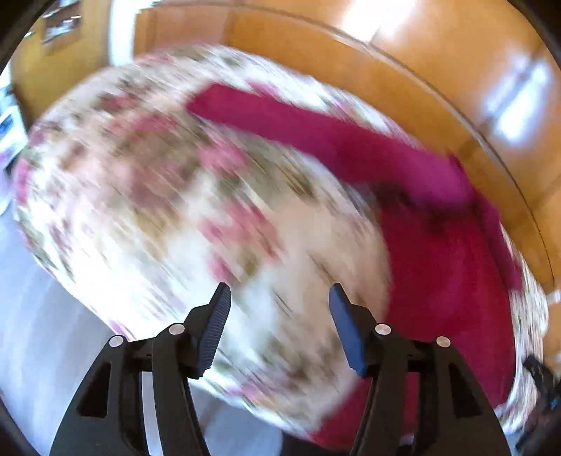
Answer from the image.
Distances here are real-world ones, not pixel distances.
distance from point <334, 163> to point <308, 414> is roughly 24.9 centimeters
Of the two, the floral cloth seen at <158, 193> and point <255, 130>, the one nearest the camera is the floral cloth seen at <158, 193>.
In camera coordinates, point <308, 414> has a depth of 13.1 centimeters.
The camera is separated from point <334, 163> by 23.1 centimeters.
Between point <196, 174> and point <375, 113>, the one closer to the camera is point <196, 174>.
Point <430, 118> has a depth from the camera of 41.8 centimeters.
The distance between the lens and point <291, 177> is 21.0 centimeters.
